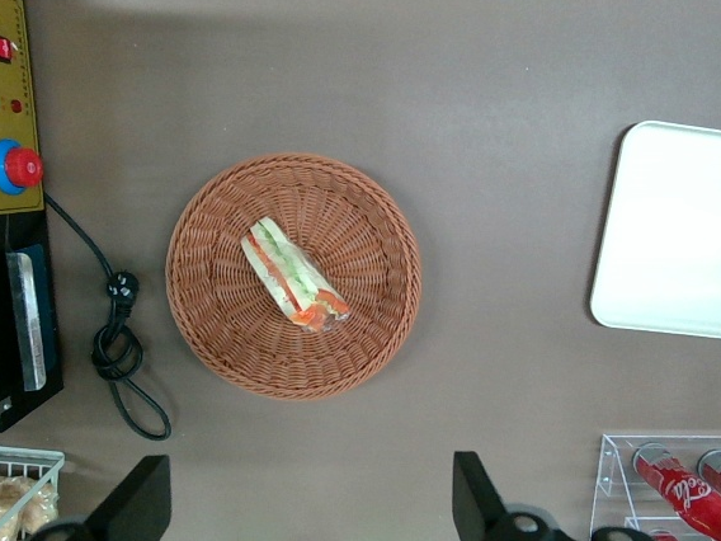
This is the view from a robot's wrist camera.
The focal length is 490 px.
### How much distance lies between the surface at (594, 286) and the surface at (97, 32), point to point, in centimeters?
My estimate is 68 cm.

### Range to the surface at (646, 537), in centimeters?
Estimated at 10 cm.

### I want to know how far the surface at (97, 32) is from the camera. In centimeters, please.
About 58 cm.

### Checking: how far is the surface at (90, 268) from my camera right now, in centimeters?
Depth: 62 cm.

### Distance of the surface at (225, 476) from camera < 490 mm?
No

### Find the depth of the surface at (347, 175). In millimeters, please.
Approximately 567 mm.

